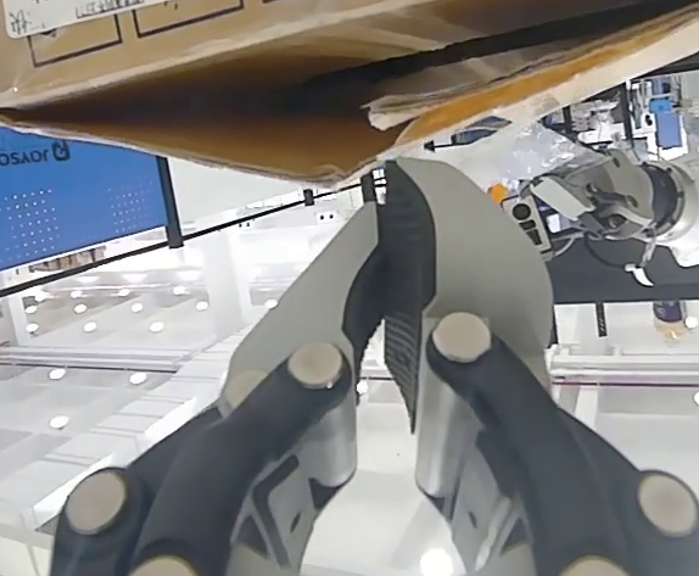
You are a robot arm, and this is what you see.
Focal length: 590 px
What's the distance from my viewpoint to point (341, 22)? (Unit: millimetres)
Roughly 125 mm.
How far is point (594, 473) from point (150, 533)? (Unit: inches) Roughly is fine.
I get 2 in.
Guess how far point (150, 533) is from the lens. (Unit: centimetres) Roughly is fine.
7 cm.
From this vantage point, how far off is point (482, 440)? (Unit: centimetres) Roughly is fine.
Point (482, 440) sits about 8 cm away.
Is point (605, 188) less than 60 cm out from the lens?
Yes.
